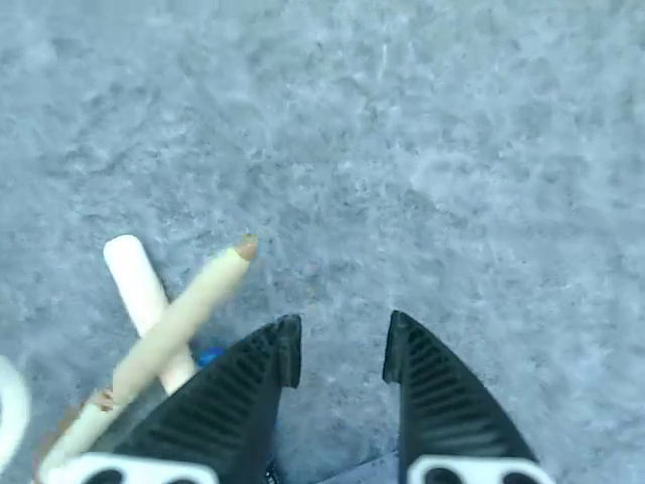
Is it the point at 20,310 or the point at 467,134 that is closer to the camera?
the point at 467,134

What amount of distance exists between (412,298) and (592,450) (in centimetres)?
8.3

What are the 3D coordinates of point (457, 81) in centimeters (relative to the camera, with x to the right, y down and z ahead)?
(3.4, -4.4, 12.6)

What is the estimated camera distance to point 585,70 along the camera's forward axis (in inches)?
4.82

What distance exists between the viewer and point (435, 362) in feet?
0.35

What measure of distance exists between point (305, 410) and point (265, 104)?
0.339ft

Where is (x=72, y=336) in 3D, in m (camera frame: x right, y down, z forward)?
(-0.091, 0.033, 0.159)

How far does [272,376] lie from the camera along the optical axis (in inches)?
3.98

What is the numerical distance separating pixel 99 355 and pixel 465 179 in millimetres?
136

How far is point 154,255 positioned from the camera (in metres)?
0.15

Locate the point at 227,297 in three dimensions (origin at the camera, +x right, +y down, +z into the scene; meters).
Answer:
(-0.035, 0.018, 0.148)

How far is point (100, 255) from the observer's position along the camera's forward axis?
14.9 cm

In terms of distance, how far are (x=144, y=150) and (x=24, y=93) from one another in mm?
40

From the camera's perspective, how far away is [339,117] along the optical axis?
0.430ft

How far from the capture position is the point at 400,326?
120 millimetres

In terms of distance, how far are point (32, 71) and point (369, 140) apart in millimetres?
102

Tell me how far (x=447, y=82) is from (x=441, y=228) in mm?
41

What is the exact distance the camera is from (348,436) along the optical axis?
16.1 centimetres

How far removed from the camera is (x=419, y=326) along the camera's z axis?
12.0 cm

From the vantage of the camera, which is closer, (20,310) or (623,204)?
(623,204)
